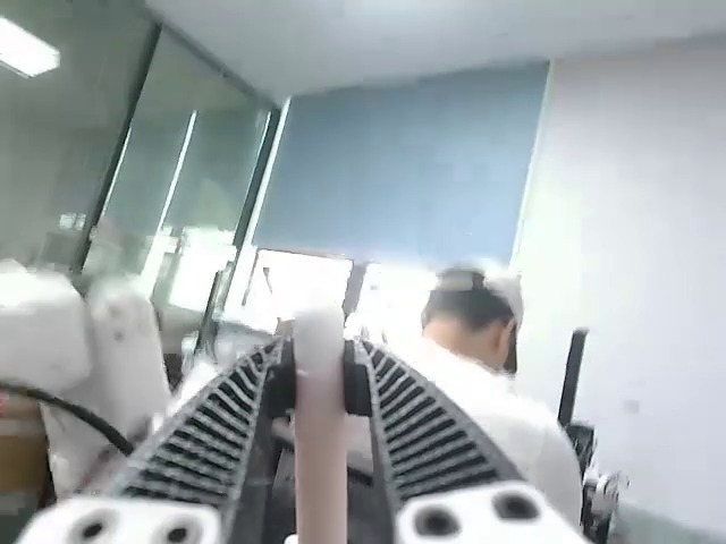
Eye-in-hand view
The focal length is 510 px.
Which sits in front relative to the camera, the spot at column 681, row 388 or the spot at column 597, row 94? Tell me briefly. -> Looks like the spot at column 681, row 388.
The spot at column 633, row 303 or the spot at column 513, row 210, farther from camera? Tell me briefly. -> The spot at column 513, row 210 is further away.
Is the spot at column 672, row 274 nearer the camera than the spot at column 501, row 230, or is it the reverse? Tell me briefly. -> It's the spot at column 672, row 274.
In this picture, how far from the camera is the spot at column 594, row 292? Tell me briefly. -> 2.15 metres.
